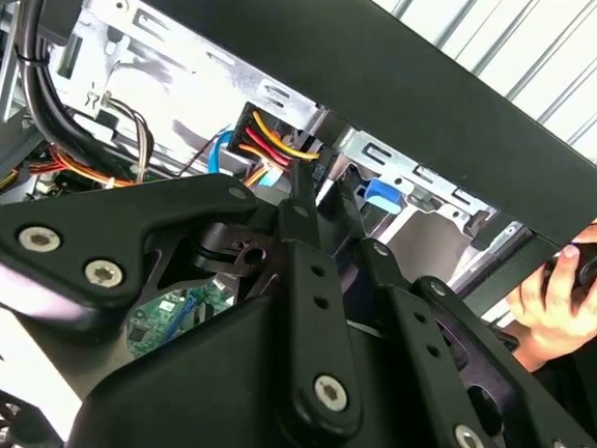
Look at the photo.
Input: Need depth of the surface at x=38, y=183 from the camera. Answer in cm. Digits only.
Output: 29.7
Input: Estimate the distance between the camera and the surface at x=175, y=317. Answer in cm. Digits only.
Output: 41.7
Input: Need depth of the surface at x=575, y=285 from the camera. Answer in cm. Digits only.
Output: 40.1
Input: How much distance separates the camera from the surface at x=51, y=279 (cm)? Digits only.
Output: 6.2
